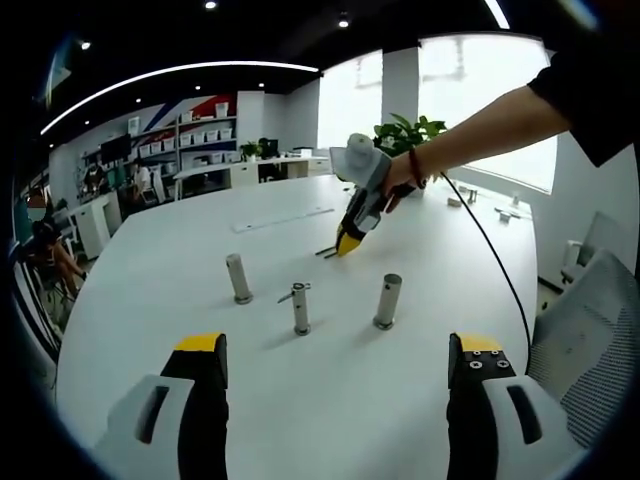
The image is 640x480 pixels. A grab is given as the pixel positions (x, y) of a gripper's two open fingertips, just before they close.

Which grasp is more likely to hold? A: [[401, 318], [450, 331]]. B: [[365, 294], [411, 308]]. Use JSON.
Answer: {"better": "B", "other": "misses"}

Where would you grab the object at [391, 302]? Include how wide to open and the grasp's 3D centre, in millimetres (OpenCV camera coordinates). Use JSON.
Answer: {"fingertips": [[368, 299], [407, 303]], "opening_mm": 43, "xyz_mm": [58, 62, 218]}

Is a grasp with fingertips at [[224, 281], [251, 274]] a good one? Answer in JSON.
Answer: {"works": true}

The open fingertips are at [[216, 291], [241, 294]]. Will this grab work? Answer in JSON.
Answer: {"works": false, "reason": "misses"}

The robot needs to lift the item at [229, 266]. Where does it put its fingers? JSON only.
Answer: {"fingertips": [[222, 282], [253, 274]]}

